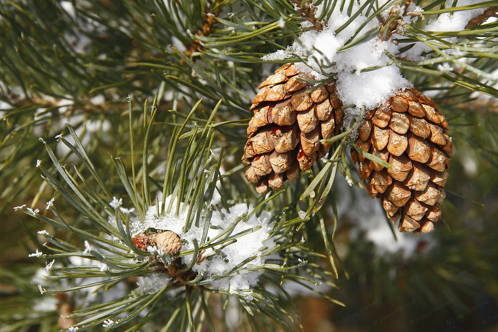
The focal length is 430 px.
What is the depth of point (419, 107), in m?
0.157
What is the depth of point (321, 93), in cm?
15.6
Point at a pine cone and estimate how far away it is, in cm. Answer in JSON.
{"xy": [408, 157], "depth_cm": 15.6}
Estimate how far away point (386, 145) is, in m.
0.155
